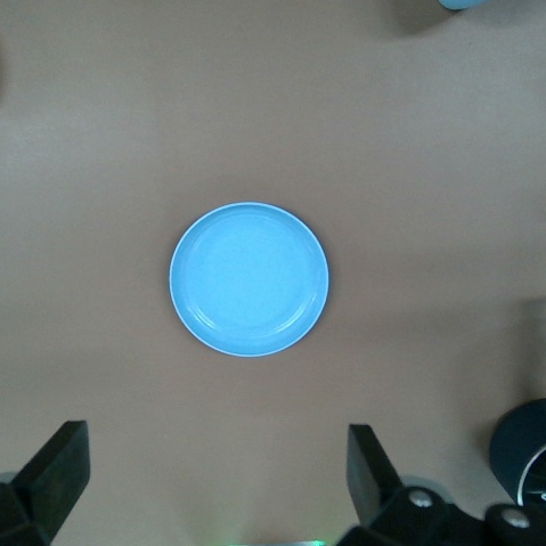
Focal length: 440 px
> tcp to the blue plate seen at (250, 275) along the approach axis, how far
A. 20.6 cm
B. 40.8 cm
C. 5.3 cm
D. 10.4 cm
B
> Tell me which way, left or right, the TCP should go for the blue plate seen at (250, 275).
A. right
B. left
A
